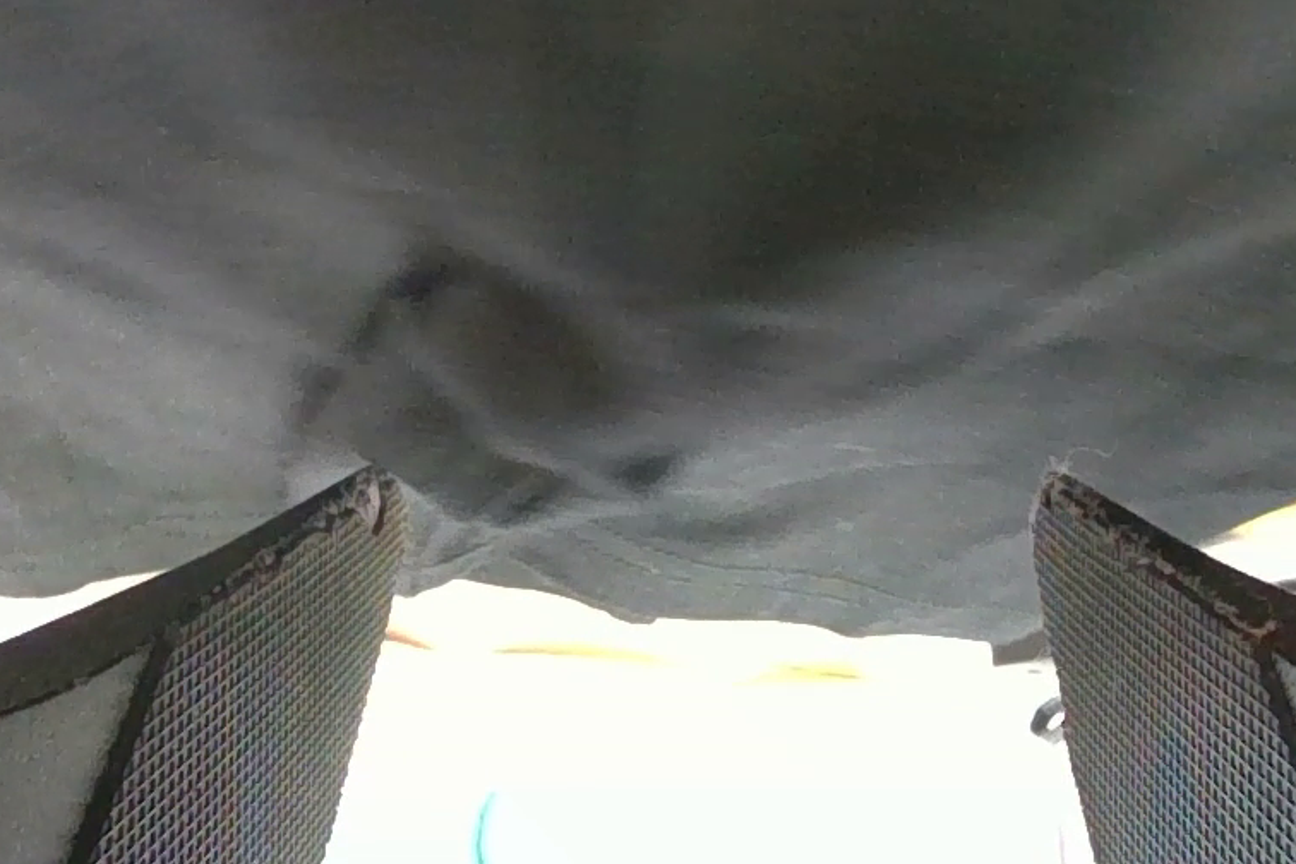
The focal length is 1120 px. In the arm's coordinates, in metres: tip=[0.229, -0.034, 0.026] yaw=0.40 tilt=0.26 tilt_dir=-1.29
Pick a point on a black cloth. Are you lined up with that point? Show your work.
Black cloth: at (700, 131)
Spot straight below the gripper: (721, 352)
Error right in the image ~ -0.002 m
Error up in the image ~ 0.053 m
Image right, in the arm's axes = (cos(yaw), sin(yaw)) = (cos(0.40), sin(0.40)) = (0.921, 0.389)
Image up, in the arm's axes = (-sin(yaw), cos(yaw)) = (-0.389, 0.921)
Move = error right * image right + error up * image up = -0.002 * (0.921, 0.389) + 0.053 * (-0.389, 0.921) = (-0.022, 0.048) m
New position = tip + move = (0.229, -0.034) + (-0.022, 0.048) = (0.207, 0.014) m
Length of the move = sqrt((-0.022)**2 + 0.048**2) = 0.053 m
Lined up (within 0.02 m)? 0.053 >= 0.02, so no
